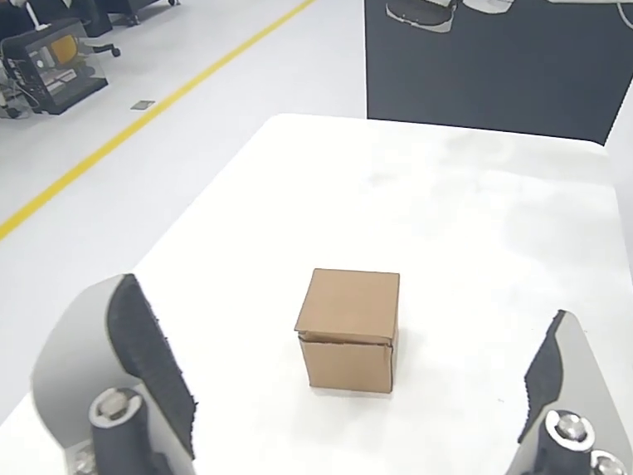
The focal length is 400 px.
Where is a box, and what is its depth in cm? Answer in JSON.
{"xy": [348, 315], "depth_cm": 33.3}
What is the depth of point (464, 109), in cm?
118.6
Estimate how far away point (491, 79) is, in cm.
110.4
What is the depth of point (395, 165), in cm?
62.8
